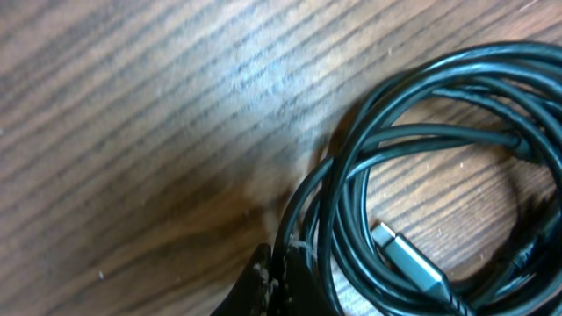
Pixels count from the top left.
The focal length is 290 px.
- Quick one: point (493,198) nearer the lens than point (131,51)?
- No
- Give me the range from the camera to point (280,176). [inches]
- 4.2 in
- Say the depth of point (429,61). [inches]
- 4.3 in
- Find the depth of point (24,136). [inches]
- 3.7 in
